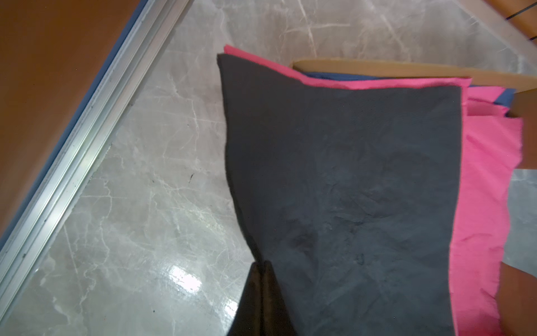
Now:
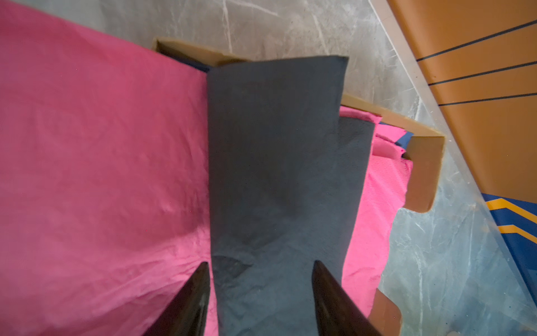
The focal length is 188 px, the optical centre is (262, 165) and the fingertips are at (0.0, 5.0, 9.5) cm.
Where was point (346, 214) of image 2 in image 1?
[448, 173]
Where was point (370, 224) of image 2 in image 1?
[478, 187]
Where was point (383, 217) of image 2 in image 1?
[494, 179]
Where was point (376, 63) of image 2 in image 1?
[454, 35]
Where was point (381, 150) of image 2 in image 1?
[478, 111]
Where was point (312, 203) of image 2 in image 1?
[406, 165]
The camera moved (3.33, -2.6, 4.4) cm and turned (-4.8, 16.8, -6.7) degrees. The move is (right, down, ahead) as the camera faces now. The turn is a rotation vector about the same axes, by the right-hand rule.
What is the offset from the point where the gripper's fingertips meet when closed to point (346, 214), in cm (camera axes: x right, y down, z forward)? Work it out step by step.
Match in image 1: (448, 173)
Lens distortion: small
Without the rotation = (448, 173) rotated by (4.8, -16.8, 6.7) degrees = (360, 172)
Shift in y = 172 − 214 = -42 px
Pixels from centre = 172 − 165 = 7 px
Depth = (focal length × move down − pixels from centre × move ahead) ÷ shift = (188 × (-2.6) − 7 × 4.4) ÷ (-42) = (-488.8 − 30.8) ÷ (-42) = -519.6 ÷ (-42) = 12.4 cm
Right of the camera = (x − centre x) × depth ÷ focal length = (346 − 262) × 12.4 ÷ 188 = 5.5 cm
Down from the camera = (y − centre y) × depth ÷ focal length = (214 − 165) × 12.4 ÷ 188 = 3.2 cm
Offset = (right, down, depth) − fingertips = (5.5, 3.2, 12.4) − (0.0, 5.0, 9.5) = (5.5, -1.8, 2.9) cm
Would the fingertips close on that exact spot? no
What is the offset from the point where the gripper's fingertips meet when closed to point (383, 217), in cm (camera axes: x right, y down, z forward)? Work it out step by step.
Match in image 1: (494, 179)
Lens distortion: small, but non-square pixels can throw off triangulation
Depth by eye ≈ 15.8 cm
Right of the camera ≈ 10.2 cm
Down from the camera ≈ 4.1 cm
Offset = (right, down, depth) − fingertips = (10.2, 4.1, 15.8) − (0.0, 5.0, 9.5) = (10.2, -0.9, 6.3) cm
Would the fingertips close on that exact spot? no
